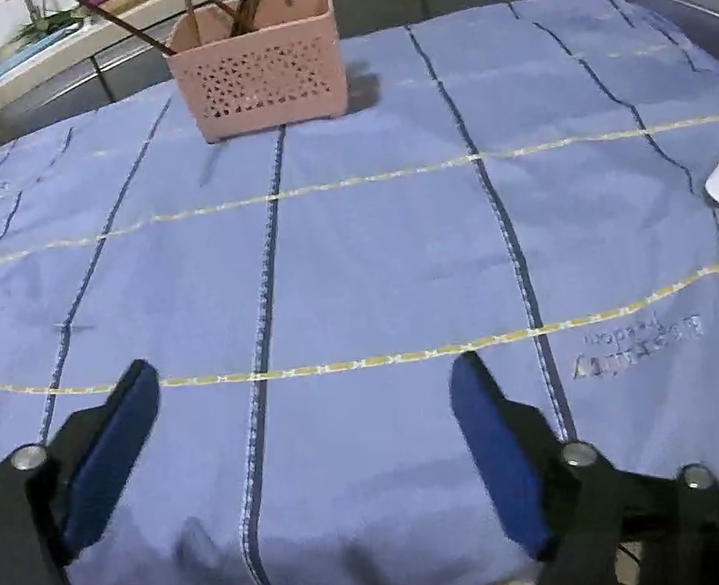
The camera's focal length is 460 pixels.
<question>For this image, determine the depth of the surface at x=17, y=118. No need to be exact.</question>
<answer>That's 63 cm.</answer>
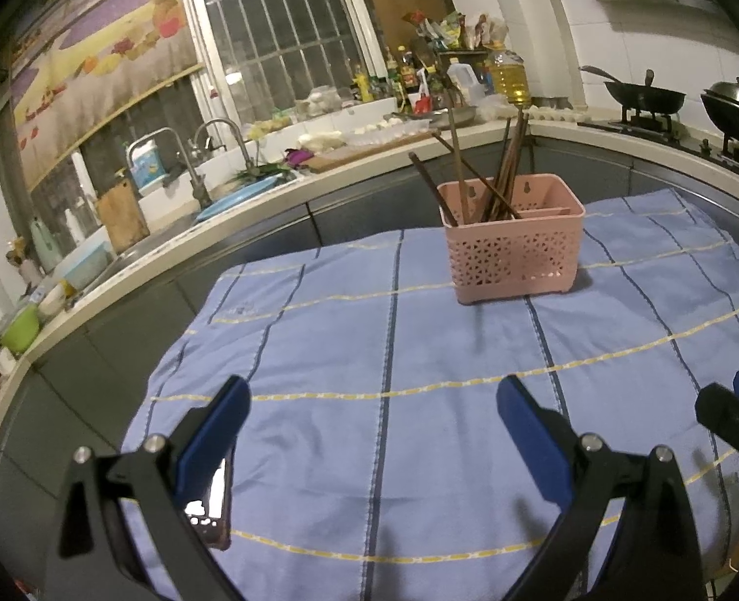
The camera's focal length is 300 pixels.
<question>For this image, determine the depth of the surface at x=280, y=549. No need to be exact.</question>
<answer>That's 18 cm.</answer>
